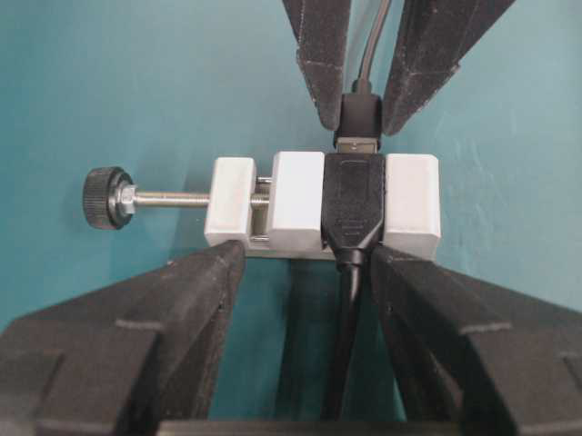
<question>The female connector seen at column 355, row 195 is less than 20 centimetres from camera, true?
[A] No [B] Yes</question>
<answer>[B] Yes</answer>
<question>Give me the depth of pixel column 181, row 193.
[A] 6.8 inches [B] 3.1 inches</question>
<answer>[A] 6.8 inches</answer>
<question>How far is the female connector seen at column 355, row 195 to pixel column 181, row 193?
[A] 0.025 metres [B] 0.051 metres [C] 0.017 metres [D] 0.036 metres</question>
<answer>[B] 0.051 metres</answer>
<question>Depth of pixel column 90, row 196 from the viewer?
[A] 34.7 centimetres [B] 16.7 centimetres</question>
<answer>[B] 16.7 centimetres</answer>
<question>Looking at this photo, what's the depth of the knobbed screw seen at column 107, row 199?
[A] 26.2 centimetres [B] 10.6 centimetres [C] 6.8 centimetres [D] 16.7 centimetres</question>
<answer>[D] 16.7 centimetres</answer>
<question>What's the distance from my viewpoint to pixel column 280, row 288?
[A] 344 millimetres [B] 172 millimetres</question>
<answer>[B] 172 millimetres</answer>
